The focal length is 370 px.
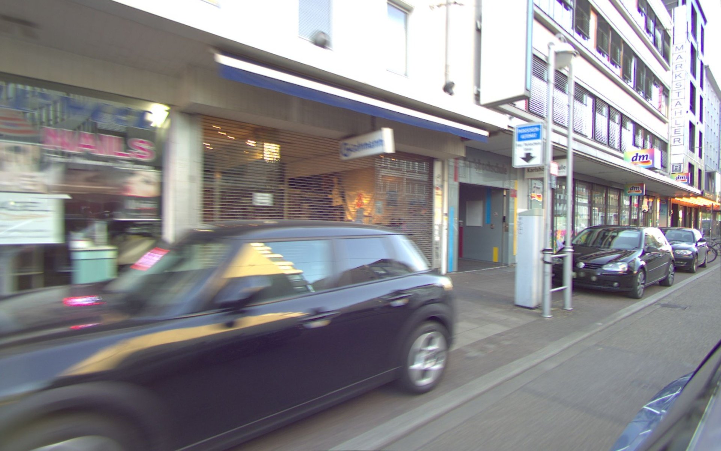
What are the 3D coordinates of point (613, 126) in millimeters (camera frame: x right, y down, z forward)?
(13335, -4682, 19271)

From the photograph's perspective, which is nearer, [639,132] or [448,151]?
[448,151]

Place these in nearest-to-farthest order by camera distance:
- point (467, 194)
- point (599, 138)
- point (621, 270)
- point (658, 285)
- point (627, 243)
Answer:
point (621, 270) < point (627, 243) < point (658, 285) < point (467, 194) < point (599, 138)

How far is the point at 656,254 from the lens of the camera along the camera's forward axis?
8.32 m

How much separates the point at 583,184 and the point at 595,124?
2833mm

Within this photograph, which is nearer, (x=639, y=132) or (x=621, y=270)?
(x=621, y=270)

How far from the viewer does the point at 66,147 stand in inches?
188

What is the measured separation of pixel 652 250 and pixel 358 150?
6662 millimetres

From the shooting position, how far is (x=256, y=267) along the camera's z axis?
3.65 m

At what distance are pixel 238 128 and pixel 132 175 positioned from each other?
176 cm

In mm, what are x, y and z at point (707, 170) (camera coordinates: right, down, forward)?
(35334, -4921, 37407)

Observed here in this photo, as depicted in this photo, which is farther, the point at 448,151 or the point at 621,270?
the point at 448,151

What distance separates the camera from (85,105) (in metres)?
4.90

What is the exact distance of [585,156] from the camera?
12.2 metres

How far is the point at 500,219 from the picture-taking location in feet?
40.3

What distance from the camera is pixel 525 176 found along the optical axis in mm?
12514

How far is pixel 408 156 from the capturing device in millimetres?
8663

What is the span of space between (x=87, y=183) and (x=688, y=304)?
10.3 meters

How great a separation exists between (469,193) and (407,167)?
3.92 metres

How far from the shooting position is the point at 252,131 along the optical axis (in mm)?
7224

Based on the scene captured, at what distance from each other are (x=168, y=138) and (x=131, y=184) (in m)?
0.82

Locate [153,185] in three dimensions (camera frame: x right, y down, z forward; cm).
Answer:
(-298, -50, 547)

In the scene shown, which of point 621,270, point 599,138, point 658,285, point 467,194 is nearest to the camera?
point 621,270
